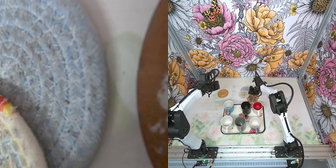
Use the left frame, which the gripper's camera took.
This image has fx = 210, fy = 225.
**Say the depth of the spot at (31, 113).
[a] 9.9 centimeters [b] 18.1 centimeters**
a

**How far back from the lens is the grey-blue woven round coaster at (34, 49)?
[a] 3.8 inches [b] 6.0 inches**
a

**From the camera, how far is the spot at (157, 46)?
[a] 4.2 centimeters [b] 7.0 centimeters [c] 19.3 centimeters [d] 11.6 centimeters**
b

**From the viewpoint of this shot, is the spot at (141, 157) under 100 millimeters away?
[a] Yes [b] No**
a

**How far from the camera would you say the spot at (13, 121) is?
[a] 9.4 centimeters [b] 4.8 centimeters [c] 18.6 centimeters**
a

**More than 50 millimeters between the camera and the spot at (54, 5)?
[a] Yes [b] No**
a

